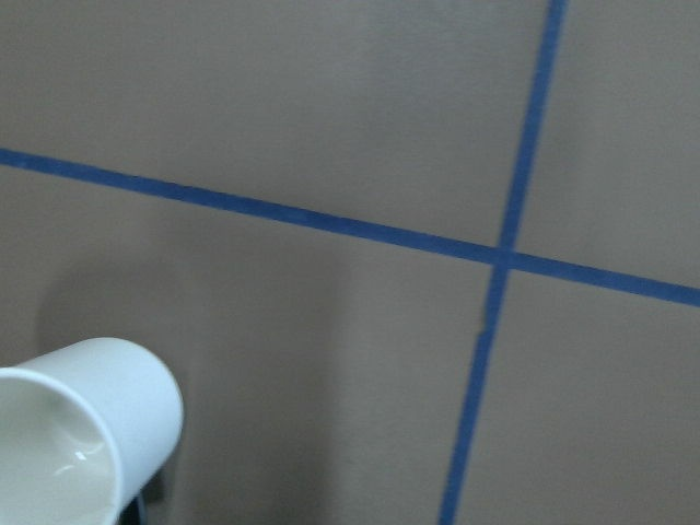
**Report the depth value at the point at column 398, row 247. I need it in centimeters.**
approx. 29.3 centimetres

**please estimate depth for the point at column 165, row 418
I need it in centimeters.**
approx. 28.1 centimetres

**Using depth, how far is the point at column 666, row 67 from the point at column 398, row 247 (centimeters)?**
approx. 17.6 centimetres

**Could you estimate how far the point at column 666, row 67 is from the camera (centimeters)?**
approx. 27.5 centimetres

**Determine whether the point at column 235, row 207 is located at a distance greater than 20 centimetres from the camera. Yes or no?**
yes

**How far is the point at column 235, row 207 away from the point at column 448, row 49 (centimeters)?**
approx. 15.0 centimetres

